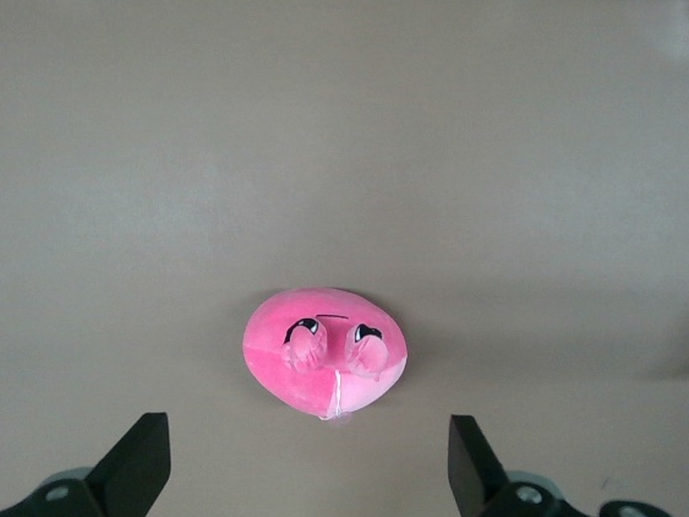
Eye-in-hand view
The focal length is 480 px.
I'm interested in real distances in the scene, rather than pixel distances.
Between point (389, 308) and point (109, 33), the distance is 51 cm.
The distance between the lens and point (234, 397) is 63 cm.
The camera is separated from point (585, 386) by 64 cm.
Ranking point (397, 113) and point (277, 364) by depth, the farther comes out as point (397, 113).
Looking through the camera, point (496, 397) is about 64 cm away.
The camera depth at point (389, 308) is 63 cm.
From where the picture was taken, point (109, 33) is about 61 cm away.
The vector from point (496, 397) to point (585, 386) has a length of 12 cm.
